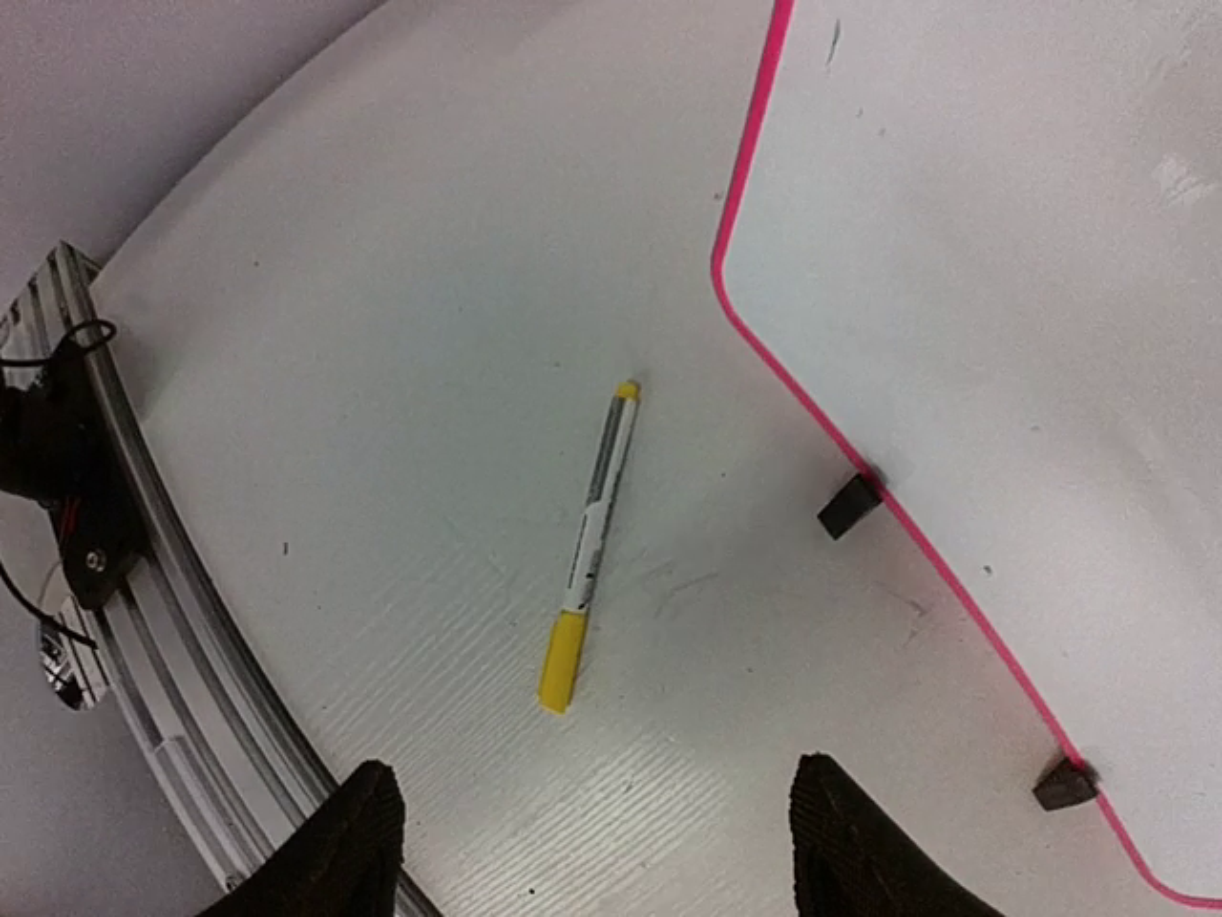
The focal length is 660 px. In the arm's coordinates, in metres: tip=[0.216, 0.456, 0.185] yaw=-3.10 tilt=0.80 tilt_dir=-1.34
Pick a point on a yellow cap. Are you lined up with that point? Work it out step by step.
Yellow cap: pixel (562, 660)
Where the gripper would land if lowered vertically: (682, 716)
Gap right in the image ≈ -0.048 m
Gap up in the image ≈ 0.024 m
Image right, in the arm's axes = (cos(yaw), sin(yaw)) = (cos(-3.10), sin(-3.10)) = (-0.999, -0.042)
Image up, in the arm's axes = (-sin(yaw), cos(yaw)) = (0.042, -0.999)
Move = gap right × image right + gap up × image up = -0.048 × (-0.999, -0.042) + 0.024 × (0.042, -0.999) = (0.049, -0.022) m
Target = tip + move = (0.216, 0.456) + (0.049, -0.022) = (0.265, 0.434) m
Distance to move = √(0.049² + (-0.022)²) = 0.054 m
Lined up (within 0.02 m)? 0.054 ≥ 0.02, so no
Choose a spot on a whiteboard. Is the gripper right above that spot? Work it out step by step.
Whiteboard: pixel (969, 247)
Where the gripper would land if lowered vertically: (682, 716)
Gap right in the image ≈ 0.092 m
Gap up in the image ≈ 0.119 m
Image right, in the arm's axes = (cos(yaw), sin(yaw)) = (cos(-3.10), sin(-3.10)) = (-0.999, -0.042)
Image up, in the arm's axes = (-sin(yaw), cos(yaw)) = (0.042, -0.999)
Move = gap right × image right + gap up × image up = 0.092 × (-0.999, -0.042) + 0.119 × (0.042, -0.999) = (-0.087, -0.123) m
Target = tip + move = (0.216, 0.456) + (-0.087, -0.123) = (0.129, 0.333) m
Distance to move = √((-0.087)² + (-0.123)²) = 0.151 m
Lined up (within 0.02 m)? 0.151 ≥ 0.02, so no
